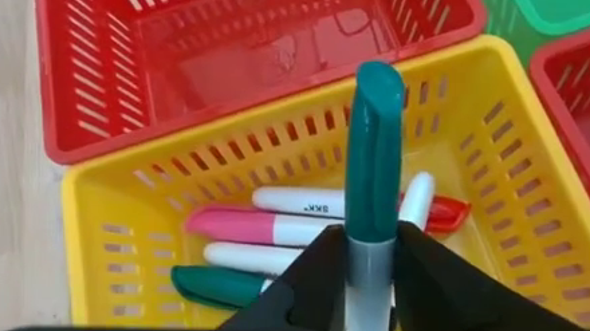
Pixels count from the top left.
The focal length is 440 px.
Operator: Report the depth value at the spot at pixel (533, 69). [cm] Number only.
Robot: 13.5
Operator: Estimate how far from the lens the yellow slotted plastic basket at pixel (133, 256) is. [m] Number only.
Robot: 0.162
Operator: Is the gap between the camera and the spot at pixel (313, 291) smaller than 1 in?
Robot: No
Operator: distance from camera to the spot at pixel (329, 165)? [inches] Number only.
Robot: 7.3
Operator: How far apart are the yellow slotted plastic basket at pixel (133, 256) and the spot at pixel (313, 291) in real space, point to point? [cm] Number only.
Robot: 11.2
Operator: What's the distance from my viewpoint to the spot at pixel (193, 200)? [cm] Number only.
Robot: 18.2
